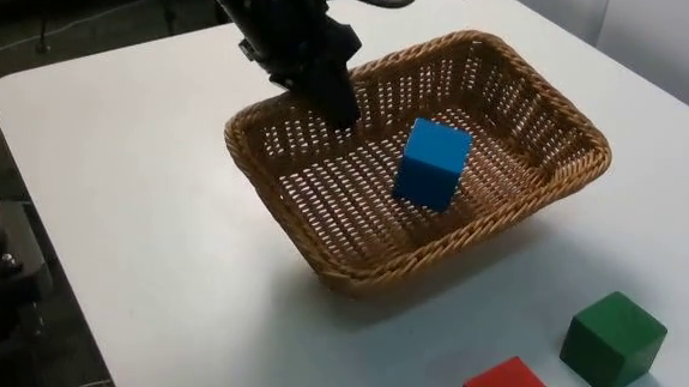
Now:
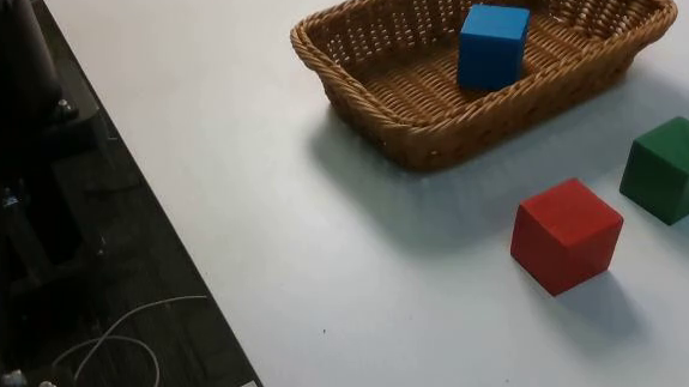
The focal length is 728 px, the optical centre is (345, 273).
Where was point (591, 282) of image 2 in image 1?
out of view
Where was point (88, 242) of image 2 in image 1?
[25, 322]
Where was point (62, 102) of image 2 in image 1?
[7, 256]
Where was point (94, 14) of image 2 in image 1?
[44, 128]
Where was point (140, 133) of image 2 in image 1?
[86, 269]
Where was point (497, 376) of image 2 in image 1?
out of view
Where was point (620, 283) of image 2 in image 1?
out of view
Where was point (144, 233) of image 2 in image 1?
hidden
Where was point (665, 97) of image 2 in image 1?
[604, 254]
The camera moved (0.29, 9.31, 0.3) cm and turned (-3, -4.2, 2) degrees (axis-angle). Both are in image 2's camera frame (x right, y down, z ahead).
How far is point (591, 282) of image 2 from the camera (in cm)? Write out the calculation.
In image 1: out of view, so can't triangulate
Depth ≈ 50.6 cm
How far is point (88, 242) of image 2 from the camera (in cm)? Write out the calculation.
In image 1: (25, 322)
Lens distortion: small
With the camera's turn undone = (25, 322) rotated by (3, 4.2, -2) degrees = (89, 293)
Shift in y = 293 − 242 = 51 px
Pixels from centre = 293 − 273 = 20 px
Depth = (focal length × move down − pixels from centre × move ahead) ÷ shift = (728 × 9.31 − 20 × 0.3) ÷ 51 = (6777.68 − 6) ÷ 51 = 6771.68 ÷ 51 = 132.8 cm
